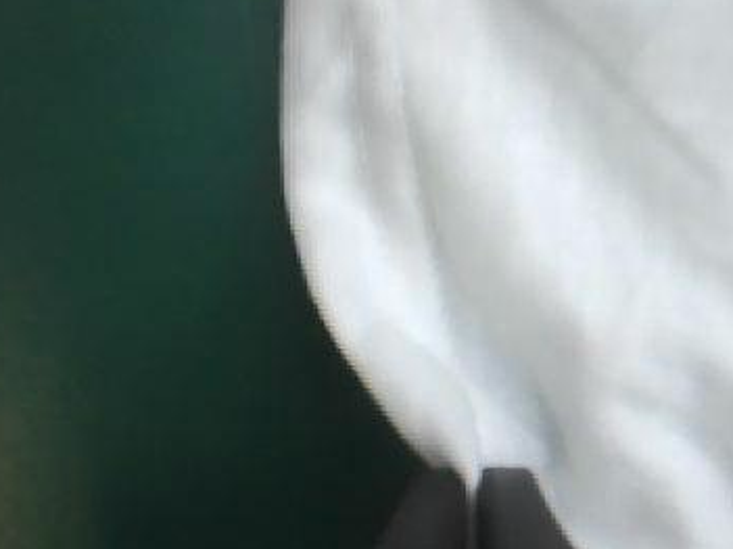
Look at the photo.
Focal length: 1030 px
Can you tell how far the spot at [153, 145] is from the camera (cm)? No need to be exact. around 15cm
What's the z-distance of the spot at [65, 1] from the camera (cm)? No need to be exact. around 15cm
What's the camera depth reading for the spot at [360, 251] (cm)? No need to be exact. around 14cm
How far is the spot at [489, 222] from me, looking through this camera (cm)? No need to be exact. around 14cm
